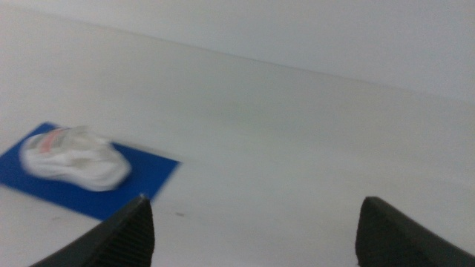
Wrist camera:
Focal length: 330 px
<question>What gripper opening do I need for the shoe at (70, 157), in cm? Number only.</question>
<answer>6.2</answer>
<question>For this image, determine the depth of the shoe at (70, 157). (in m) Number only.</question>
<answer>0.344</answer>
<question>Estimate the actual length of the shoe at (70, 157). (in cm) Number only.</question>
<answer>12.1</answer>
